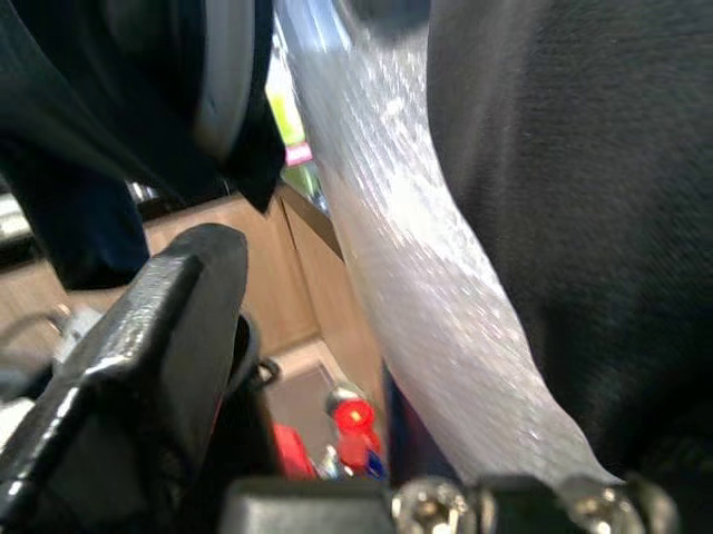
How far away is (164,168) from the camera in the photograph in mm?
332

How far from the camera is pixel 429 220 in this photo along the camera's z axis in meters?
0.19

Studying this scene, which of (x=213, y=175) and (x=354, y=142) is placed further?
(x=213, y=175)

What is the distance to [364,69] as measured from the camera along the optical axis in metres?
0.22

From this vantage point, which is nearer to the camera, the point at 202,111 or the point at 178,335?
the point at 178,335

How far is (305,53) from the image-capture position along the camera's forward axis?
0.992 feet

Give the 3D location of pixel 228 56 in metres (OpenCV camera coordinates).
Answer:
(-0.092, -0.147, 0.321)

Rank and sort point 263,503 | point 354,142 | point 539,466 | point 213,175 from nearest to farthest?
1. point 263,503
2. point 539,466
3. point 354,142
4. point 213,175

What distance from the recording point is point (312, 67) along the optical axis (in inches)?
11.71

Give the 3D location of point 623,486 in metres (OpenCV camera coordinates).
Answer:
(0.031, 0.027, 0.053)

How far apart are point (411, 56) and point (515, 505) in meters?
0.17

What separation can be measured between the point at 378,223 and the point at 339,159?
6.2 cm

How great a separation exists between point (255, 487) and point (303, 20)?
310 millimetres

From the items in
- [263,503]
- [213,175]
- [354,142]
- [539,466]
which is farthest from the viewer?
[213,175]

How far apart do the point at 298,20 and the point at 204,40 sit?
75mm

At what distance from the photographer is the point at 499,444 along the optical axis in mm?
197

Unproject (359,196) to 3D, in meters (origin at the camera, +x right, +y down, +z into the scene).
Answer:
(0.001, -0.037, 0.258)

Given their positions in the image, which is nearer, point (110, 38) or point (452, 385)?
point (452, 385)

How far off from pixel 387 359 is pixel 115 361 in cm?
28.6

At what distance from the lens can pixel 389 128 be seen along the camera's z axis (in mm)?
205

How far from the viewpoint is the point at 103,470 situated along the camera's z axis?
2.27 inches

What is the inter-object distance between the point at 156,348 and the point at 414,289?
0.551ft

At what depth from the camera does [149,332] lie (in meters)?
0.06
